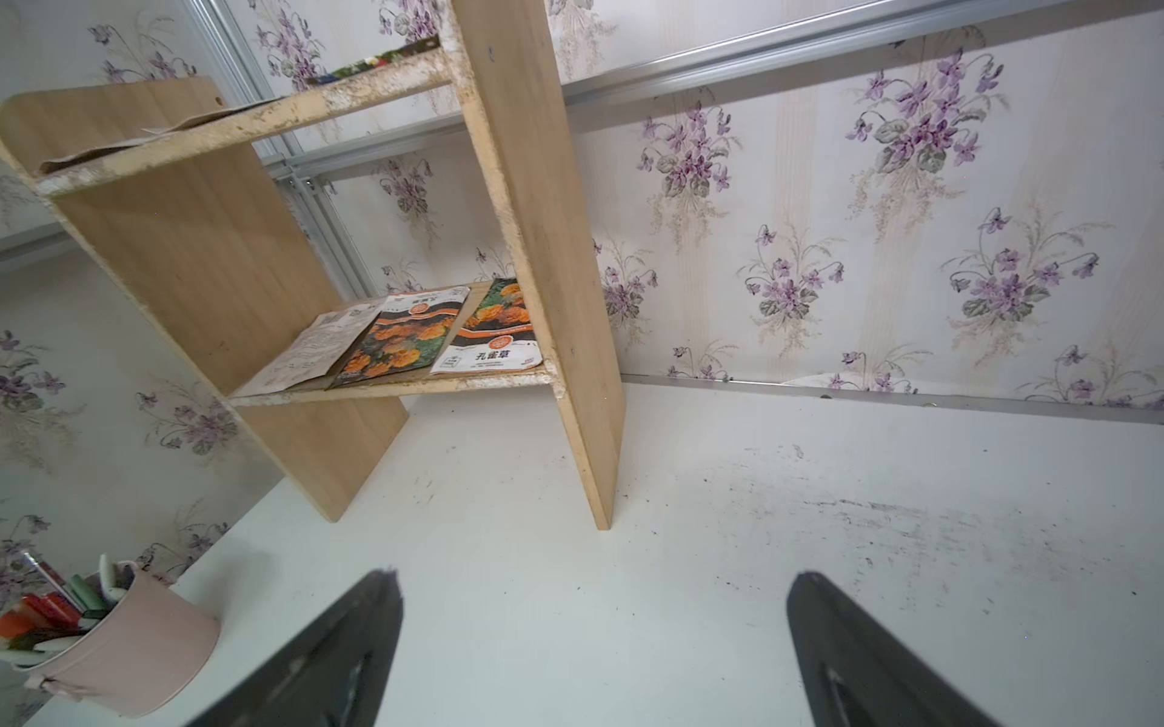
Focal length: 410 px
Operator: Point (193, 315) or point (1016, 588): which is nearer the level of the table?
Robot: Point (1016, 588) is lower.
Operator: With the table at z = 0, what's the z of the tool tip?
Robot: I'd estimate 313 millimetres.
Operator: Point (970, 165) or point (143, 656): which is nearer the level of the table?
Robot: Point (143, 656) is lower.
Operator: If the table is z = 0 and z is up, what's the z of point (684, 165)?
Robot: Its height is 282 millimetres.
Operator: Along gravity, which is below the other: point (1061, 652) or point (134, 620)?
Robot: Point (1061, 652) is lower.
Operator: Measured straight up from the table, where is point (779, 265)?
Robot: Its height is 152 millimetres.
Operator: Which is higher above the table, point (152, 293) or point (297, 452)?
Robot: Point (152, 293) is higher.
